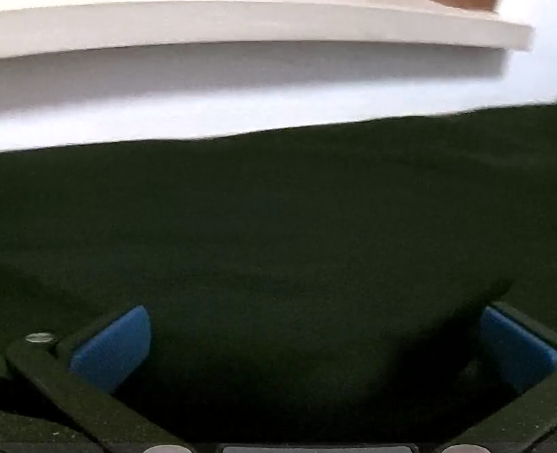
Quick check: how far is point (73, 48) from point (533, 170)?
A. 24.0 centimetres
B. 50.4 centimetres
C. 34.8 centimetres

C

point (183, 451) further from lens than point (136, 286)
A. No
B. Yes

A

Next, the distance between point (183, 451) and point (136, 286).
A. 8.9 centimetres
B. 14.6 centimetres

B

